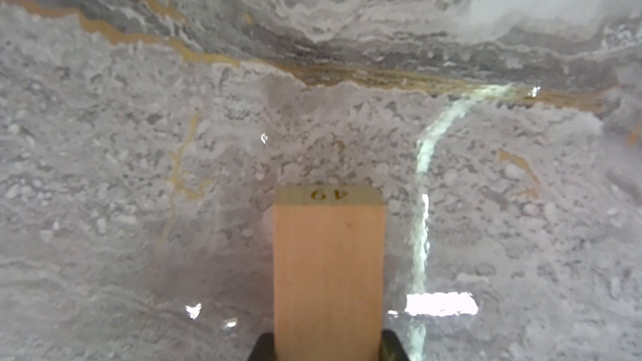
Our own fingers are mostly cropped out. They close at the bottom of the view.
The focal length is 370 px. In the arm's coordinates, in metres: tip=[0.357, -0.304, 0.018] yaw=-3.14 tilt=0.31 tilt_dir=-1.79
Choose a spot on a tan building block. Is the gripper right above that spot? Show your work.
Tan building block: at (326, 266)
Going straight down, the gripper lands at: (328, 348)
Gap right in the image ≈ -0.001 m
Gap up in the image ≈ 0.026 m
Image right, in the arm's axes = (cos(yaw), sin(yaw)) = (cos(-3.14), sin(-3.14)) = (-1.000, -0.002)
Image up, in the arm's axes = (-sin(yaw), cos(yaw)) = (0.002, -1.000)
Move = gap right × image right + gap up × image up = -0.001 × (-1.000, -0.002) + 0.026 × (0.002, -1.000) = (0.001, -0.026) m
New position = tip + move = (0.357, -0.304) + (0.001, -0.026) = (0.358, -0.330) m
Length of the move = √(0.001² + (-0.026)²) = 0.026 m
Lined up (within 0.02 m)? 0.026 ≥ 0.02, so no
